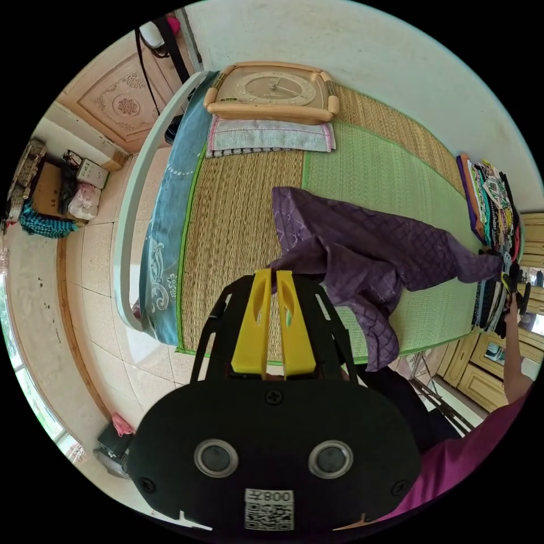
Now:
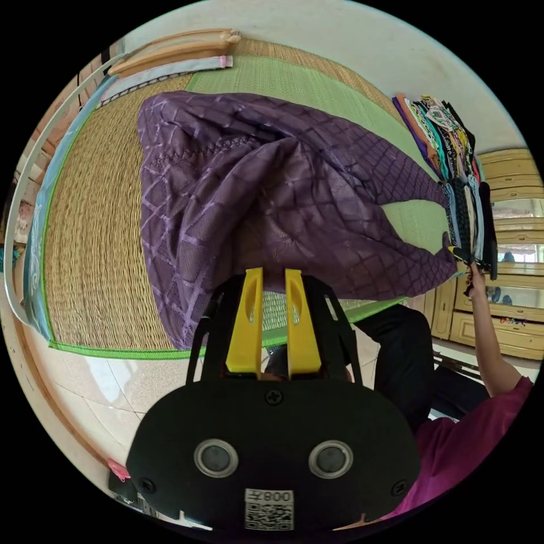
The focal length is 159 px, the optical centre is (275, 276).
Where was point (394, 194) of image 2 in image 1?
[426, 284]
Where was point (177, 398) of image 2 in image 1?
on the gripper
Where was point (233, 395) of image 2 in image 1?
on the gripper
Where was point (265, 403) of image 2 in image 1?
on the gripper
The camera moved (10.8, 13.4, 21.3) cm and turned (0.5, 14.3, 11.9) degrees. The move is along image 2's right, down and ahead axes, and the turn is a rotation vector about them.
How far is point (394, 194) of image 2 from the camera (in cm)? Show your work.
Match in image 1: (426, 284)
Lens distortion: too large to triangulate
Depth ≈ 28.8 cm
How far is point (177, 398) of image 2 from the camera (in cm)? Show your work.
Match in image 1: it moves with the camera, so can't triangulate
Depth ≈ 4.3 cm
